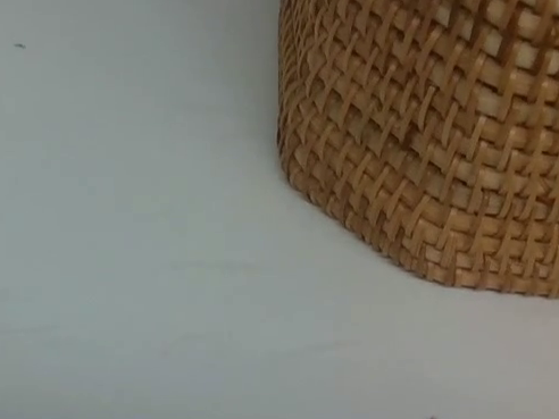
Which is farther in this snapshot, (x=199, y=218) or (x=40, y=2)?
(x=40, y=2)

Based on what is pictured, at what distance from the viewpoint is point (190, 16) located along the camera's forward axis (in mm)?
408

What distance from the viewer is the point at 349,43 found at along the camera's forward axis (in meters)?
0.303

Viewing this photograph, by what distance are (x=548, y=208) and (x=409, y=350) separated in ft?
0.178

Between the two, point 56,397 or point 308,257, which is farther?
point 308,257

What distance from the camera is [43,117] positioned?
0.340 m

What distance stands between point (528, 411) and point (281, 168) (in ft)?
0.368

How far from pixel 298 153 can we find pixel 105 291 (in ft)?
0.278

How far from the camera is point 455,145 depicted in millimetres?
285

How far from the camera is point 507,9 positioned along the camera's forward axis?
0.256 metres

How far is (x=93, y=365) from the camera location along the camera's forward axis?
26.5 centimetres

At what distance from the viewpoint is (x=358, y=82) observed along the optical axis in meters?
0.303

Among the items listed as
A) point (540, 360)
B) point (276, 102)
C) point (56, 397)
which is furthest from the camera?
point (276, 102)

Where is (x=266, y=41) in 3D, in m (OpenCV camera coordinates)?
(-0.005, -0.065, 0.403)

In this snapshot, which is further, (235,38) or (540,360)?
(235,38)

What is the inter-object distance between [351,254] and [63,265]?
0.089 metres

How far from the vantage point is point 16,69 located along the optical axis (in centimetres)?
35.7

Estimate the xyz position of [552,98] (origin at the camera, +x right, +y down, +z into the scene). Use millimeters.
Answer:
(68, -28, 270)

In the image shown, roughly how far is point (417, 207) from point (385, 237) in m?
0.018

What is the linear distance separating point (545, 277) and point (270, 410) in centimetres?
9.7

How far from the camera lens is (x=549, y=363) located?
30.1 centimetres

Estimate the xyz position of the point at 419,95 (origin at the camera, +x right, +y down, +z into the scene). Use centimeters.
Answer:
(3.7, -3.1, 28.5)

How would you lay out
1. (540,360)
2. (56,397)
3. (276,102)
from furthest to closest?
(276,102) → (540,360) → (56,397)
